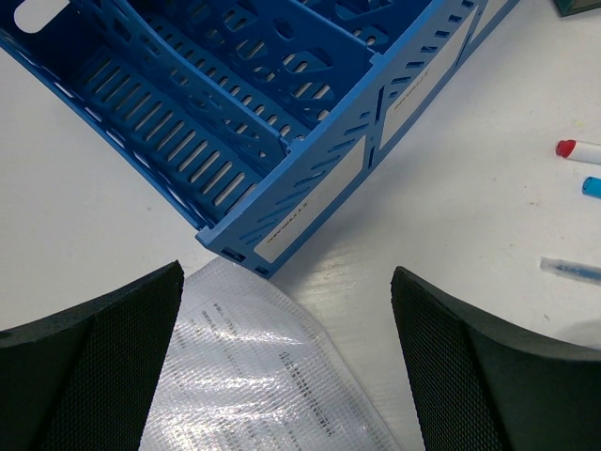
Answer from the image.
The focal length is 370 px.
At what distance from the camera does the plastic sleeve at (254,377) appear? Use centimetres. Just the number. 24.5
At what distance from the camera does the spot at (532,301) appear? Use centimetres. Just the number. 24.1
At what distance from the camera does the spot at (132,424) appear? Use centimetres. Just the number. 10.7
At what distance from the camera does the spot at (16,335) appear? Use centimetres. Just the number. 7.7
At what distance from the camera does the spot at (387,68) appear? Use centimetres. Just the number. 15.7
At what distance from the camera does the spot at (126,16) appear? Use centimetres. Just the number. 17.0
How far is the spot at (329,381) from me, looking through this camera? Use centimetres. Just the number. 24.0
